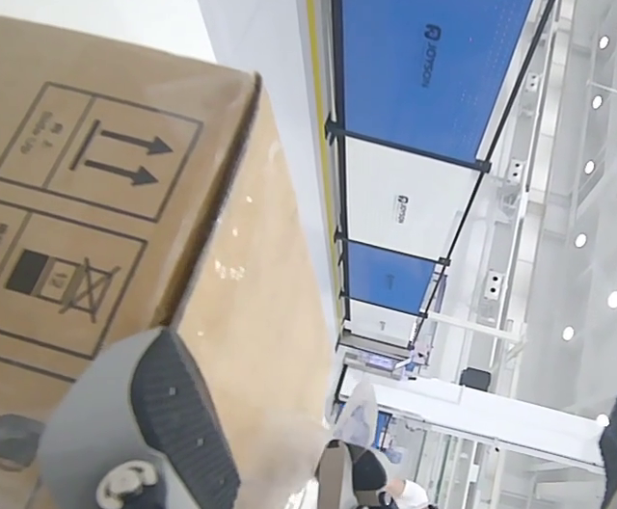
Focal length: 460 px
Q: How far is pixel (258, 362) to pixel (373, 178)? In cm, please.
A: 345.4 cm
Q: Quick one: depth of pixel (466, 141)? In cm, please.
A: 298.5 cm
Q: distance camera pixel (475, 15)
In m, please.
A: 2.318 m
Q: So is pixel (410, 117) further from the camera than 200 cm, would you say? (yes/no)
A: yes
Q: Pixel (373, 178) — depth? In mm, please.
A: 3542 mm
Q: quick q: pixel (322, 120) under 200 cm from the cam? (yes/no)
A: no
